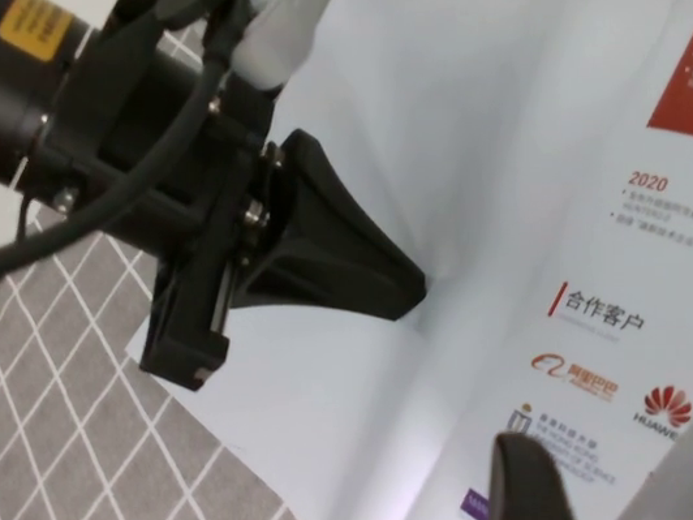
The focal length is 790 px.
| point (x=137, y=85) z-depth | 21.8 centimeters. |
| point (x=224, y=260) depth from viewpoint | 22.0 centimeters. |
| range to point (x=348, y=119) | 35.7 centimeters. |
